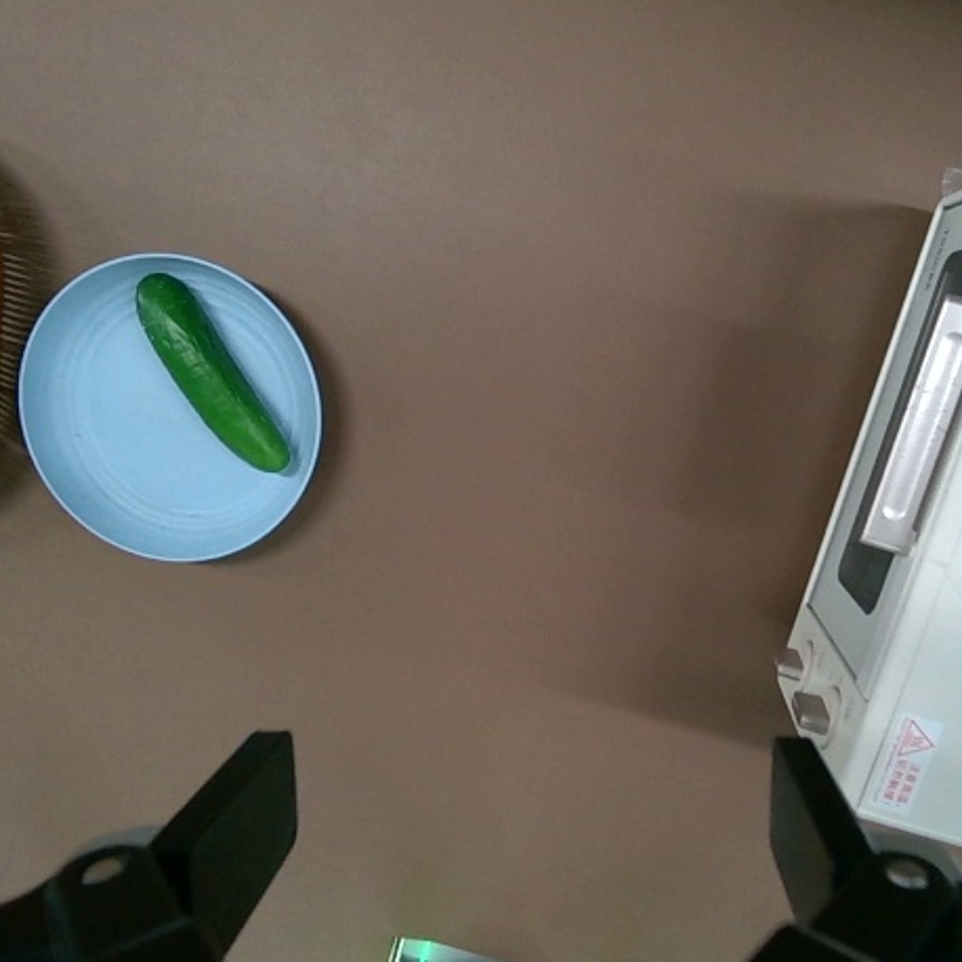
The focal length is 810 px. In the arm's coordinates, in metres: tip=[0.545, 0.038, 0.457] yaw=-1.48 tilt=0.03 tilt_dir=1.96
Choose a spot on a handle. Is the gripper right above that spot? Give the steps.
Handle: pixel (960, 330)
Where the gripper would land: (606, 446)
Offset right in the picture: about 0.183 m
Offset up in the picture: about 0.079 m
Picture right, in the arm's axes = (cos(yaw), sin(yaw)) = (cos(-1.48), sin(-1.48)) = (0.091, -0.996)
Picture up, in the arm's axes = (-sin(yaw), cos(yaw)) = (0.996, 0.091)
Move = offset right * picture right + offset up * picture up = 0.183 * (0.091, -0.996) + 0.079 * (0.996, 0.091) = (0.095, -0.175) m
Target = tip + move = (0.545, 0.038) + (0.095, -0.175) = (0.640, -0.137) m
Distance to move = sqrt(0.095^2 + (-0.175)^2) = 0.199 m
Lined up (within 0.02 m)? 0.199 >= 0.02, so no
